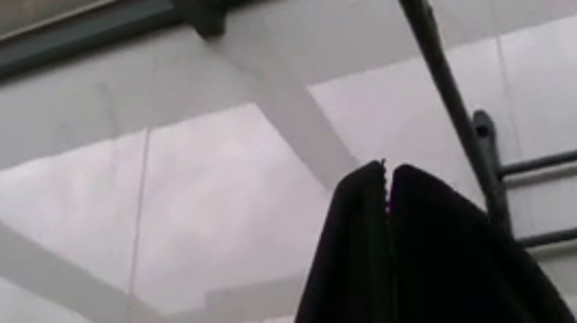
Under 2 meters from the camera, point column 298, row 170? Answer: yep
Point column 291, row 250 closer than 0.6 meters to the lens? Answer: nope
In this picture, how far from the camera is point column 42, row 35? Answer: 1.85 meters
